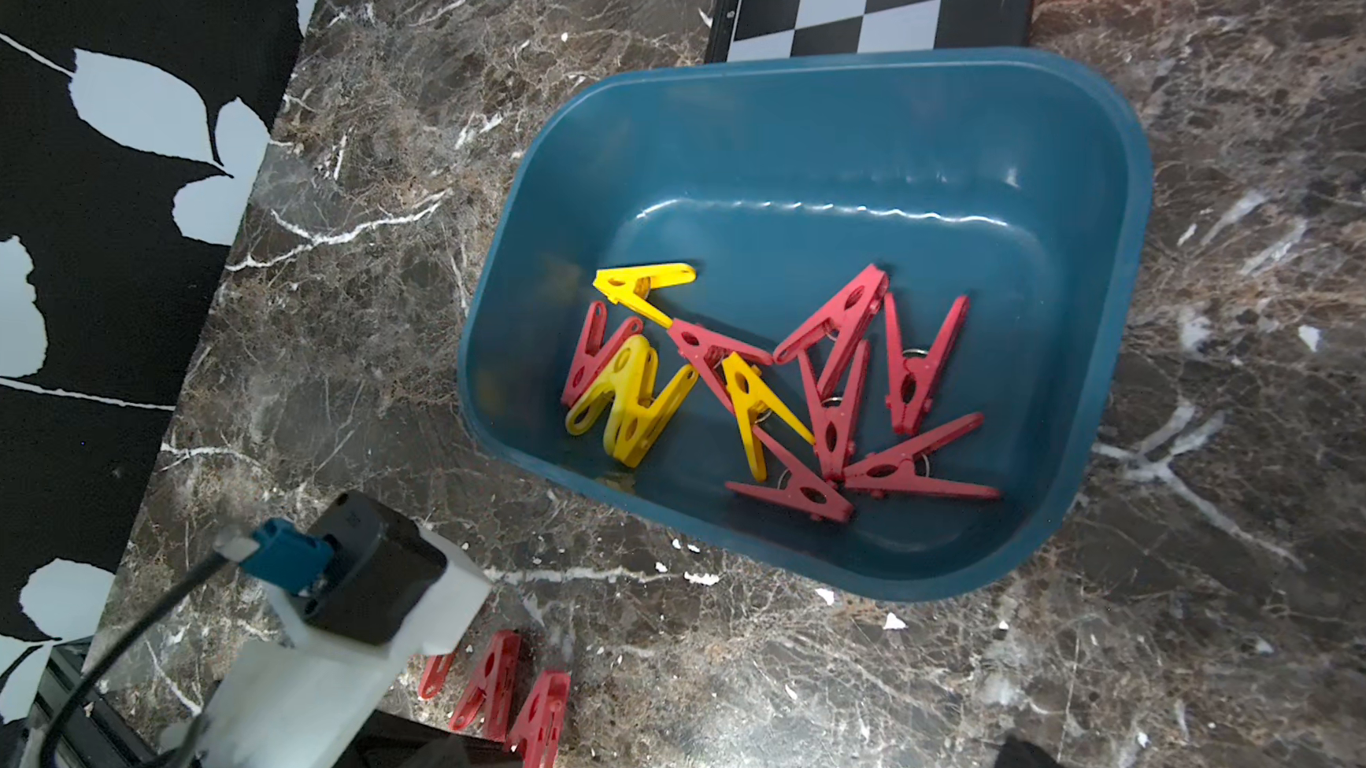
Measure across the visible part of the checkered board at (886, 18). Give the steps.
Actual size ≈ 14.3 cm
Edges: (716, 18), (1029, 18)
Apparent size = 1029 − 716 = 313 px
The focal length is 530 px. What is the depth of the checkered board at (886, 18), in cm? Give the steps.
Distance = focal length × actual size / apparent size = 530 × 14.3 / 313 = 24.2 cm
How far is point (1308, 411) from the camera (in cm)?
17.3
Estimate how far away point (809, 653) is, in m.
0.221
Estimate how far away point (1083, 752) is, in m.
0.180
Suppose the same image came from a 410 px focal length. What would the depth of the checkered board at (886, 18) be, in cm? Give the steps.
Distance = focal length × actual size / apparent size = 410 × 14.3 / 313 = 18.7 cm
